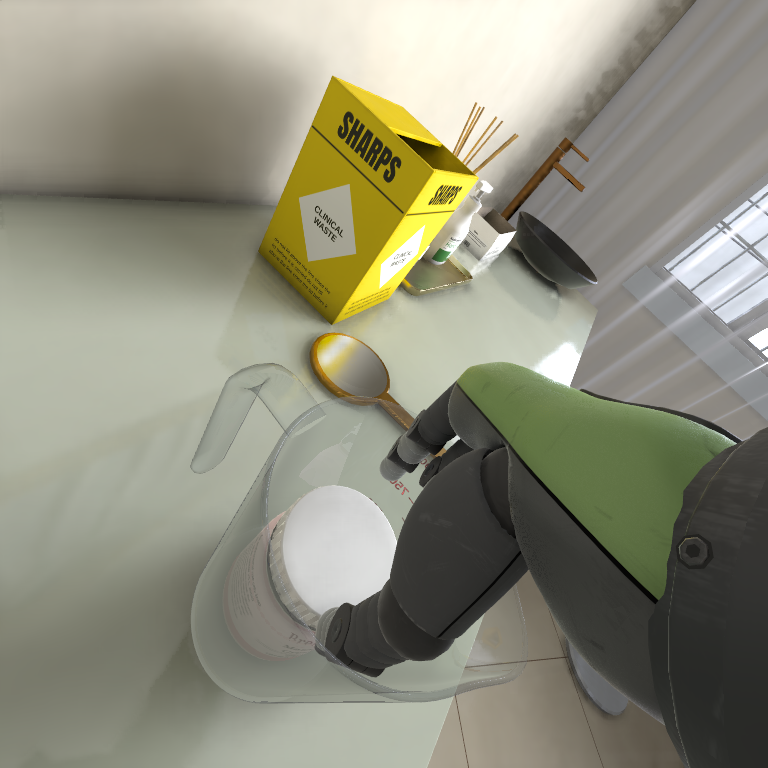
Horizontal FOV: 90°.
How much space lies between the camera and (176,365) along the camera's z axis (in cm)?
31.0

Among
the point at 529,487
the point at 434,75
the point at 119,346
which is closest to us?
the point at 529,487

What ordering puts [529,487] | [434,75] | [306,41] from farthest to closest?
[434,75] > [306,41] > [529,487]

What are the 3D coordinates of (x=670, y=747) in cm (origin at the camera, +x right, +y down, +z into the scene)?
(117.5, 149.1, 156.7)

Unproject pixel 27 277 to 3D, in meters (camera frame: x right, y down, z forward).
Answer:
(-0.266, -0.080, 0.285)

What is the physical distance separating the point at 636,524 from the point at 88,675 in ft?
0.816

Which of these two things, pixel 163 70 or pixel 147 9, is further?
pixel 163 70

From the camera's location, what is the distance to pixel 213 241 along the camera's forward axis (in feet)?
1.416

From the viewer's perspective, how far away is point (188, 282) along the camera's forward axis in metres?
0.372

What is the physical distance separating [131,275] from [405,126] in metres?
0.303

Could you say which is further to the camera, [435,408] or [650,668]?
[435,408]

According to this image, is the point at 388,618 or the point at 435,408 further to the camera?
the point at 435,408

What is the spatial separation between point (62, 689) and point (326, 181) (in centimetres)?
41.6

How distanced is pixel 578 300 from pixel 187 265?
1321mm

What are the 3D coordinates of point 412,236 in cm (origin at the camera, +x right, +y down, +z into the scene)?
(3.2, -16.7, 43.2)

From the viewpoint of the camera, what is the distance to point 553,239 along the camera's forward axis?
1405mm

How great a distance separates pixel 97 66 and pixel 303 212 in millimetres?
190

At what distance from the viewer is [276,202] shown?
561 millimetres

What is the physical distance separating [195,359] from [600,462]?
327 mm

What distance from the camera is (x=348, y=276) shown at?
1.378ft

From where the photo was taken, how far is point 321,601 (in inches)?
6.68

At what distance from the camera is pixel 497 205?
1.397 metres

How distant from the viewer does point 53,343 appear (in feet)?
0.875
